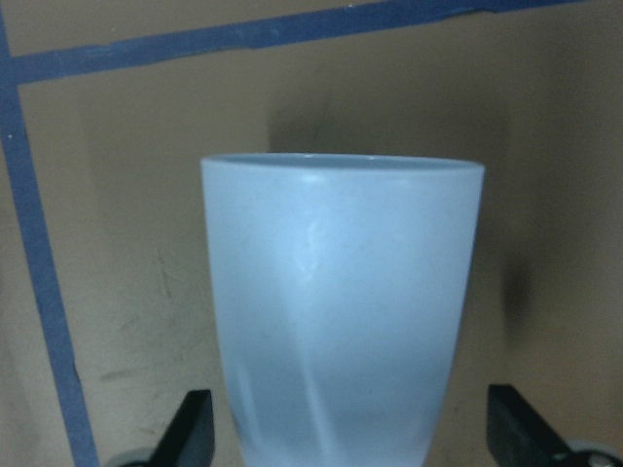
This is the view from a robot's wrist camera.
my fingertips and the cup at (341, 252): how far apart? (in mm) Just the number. 82
